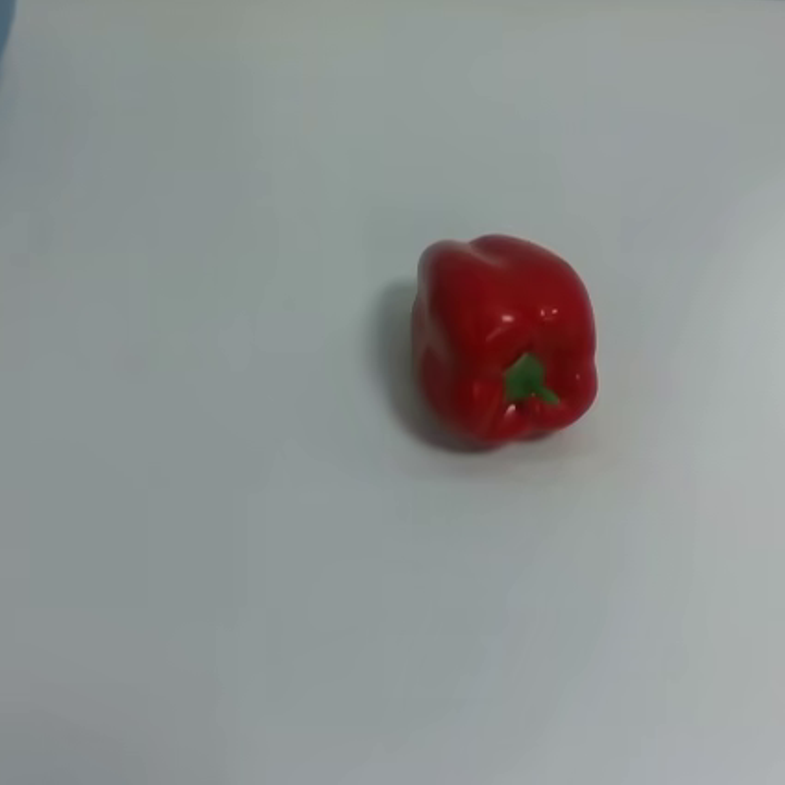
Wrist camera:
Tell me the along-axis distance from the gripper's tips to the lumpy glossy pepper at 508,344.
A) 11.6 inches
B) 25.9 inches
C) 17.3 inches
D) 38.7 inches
A)

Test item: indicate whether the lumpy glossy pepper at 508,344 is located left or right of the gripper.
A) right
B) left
A)

